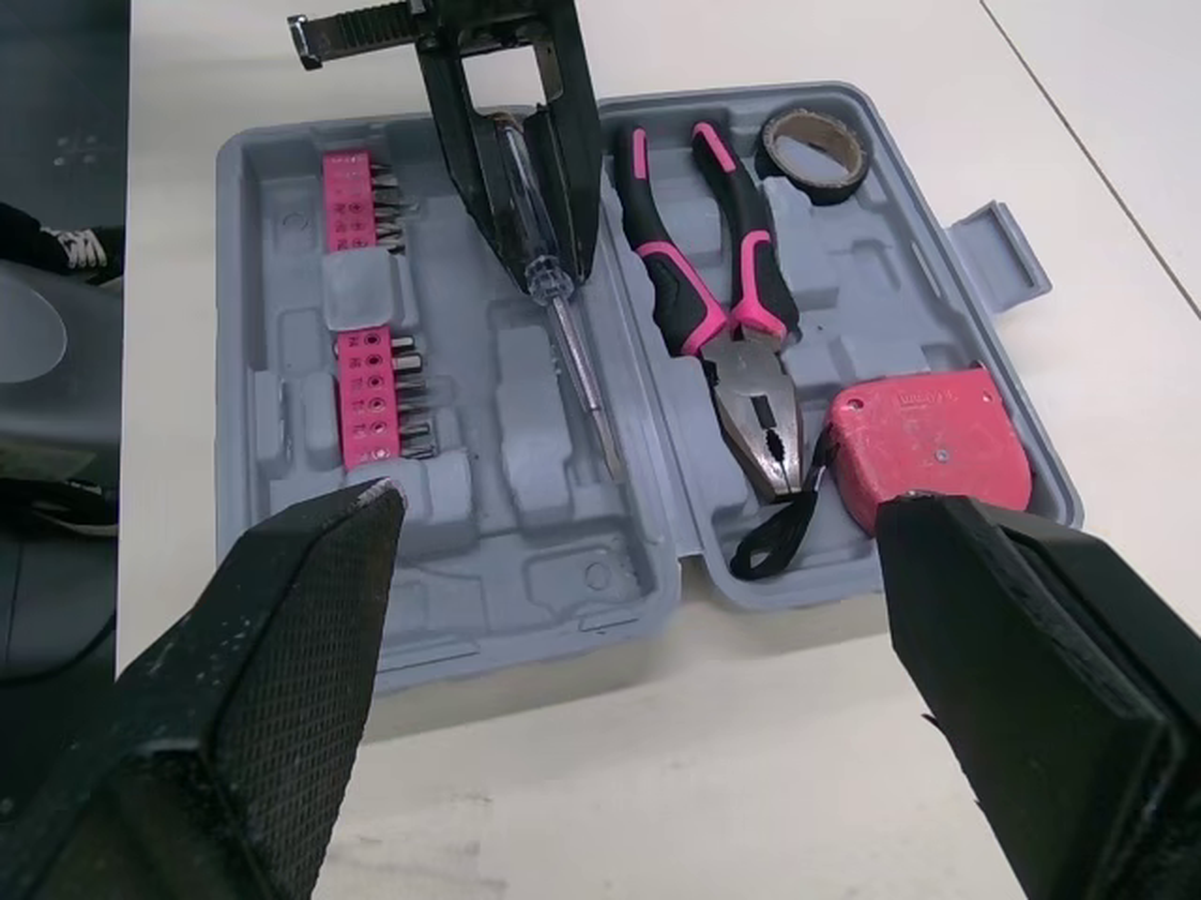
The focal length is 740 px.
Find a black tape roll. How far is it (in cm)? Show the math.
Location: (802, 126)
Edges: (763, 128), (862, 181)
Size in pixels = √((862 - 763)² + (181 - 128)²) = 112 px
Physical size ≈ 4.2 cm
Depth = focal length · physical size / size in pixels = 740 · 4.2 / 112 = 27.8 cm
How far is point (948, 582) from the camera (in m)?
0.081
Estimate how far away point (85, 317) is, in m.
0.333
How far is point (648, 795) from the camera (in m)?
0.190
